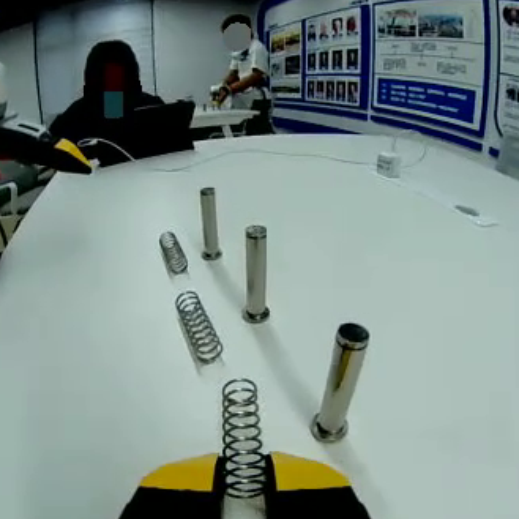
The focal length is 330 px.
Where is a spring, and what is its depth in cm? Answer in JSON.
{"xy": [238, 396], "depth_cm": 15.8}
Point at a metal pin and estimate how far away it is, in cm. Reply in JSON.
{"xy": [352, 335], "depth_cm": 10.9}
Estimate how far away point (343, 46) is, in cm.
244.3
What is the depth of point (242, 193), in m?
0.418
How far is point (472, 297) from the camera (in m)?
0.221
